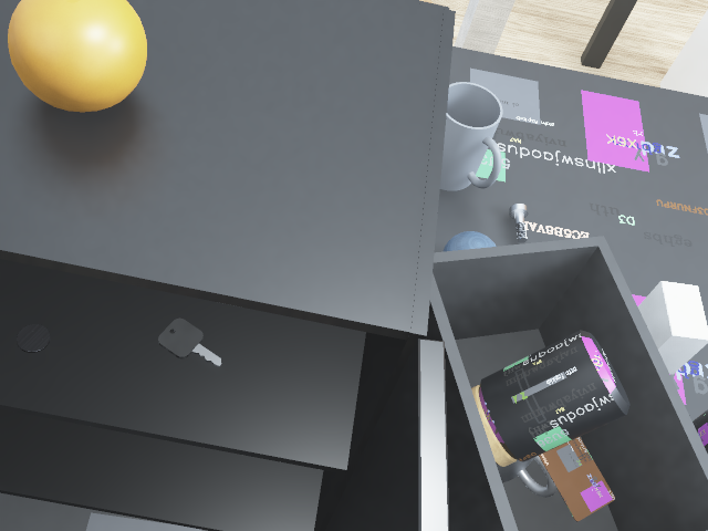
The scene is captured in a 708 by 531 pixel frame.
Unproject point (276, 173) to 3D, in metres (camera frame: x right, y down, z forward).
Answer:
(-0.044, -0.053, 0.460)

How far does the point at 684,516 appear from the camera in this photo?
70.9cm

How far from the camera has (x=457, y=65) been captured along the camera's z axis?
1171 millimetres

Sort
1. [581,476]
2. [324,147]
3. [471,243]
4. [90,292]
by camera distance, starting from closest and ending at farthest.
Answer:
1. [324,147]
2. [90,292]
3. [581,476]
4. [471,243]

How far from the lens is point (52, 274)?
2.067 feet

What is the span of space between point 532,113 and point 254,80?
0.722m

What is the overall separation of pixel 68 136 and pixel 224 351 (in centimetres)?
22.5

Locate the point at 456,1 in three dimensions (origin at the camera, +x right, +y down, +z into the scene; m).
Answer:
(0.295, -0.761, 2.334)

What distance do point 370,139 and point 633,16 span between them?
87.77 inches

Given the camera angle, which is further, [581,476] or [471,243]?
[471,243]

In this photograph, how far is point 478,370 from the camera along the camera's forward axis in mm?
890

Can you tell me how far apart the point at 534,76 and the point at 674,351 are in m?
0.483

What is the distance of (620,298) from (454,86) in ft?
1.146

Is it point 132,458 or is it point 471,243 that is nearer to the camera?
point 132,458

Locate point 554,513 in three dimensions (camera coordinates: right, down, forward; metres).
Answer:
(0.201, 0.249, 0.812)

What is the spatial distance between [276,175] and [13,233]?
0.142 metres

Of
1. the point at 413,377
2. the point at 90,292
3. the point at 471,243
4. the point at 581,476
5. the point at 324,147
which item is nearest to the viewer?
the point at 413,377

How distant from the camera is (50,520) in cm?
73.1

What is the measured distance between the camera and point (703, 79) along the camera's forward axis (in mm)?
2028

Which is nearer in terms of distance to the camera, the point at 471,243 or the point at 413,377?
the point at 413,377

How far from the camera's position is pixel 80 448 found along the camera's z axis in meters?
0.763

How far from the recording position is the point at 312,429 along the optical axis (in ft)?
1.952

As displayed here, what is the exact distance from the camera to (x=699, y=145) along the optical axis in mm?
1163
